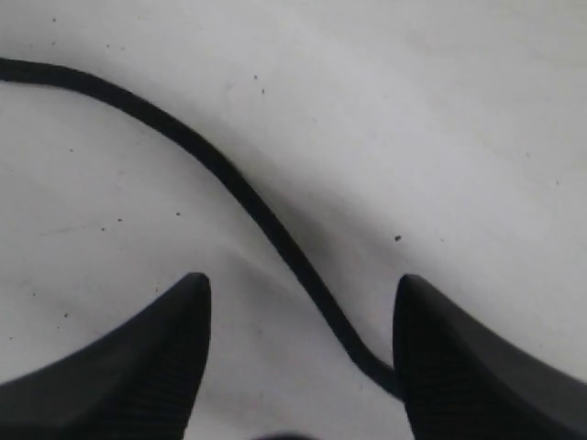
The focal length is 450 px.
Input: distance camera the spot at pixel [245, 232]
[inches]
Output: 6.4 inches.
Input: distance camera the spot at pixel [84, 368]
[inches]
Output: 2.7 inches.
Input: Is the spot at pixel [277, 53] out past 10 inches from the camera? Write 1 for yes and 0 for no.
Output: 0
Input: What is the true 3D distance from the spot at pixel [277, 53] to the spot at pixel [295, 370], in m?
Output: 0.117 meters.
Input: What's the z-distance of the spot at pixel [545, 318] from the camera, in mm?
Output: 178 millimeters.
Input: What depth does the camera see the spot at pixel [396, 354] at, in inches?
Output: 4.5 inches.
